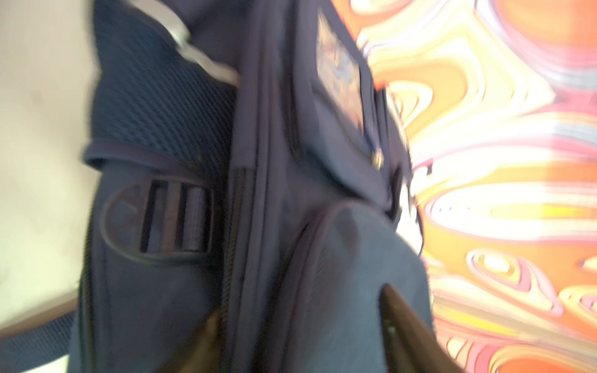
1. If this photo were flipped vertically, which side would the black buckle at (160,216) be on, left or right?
left
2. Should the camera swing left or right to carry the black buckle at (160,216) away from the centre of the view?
right
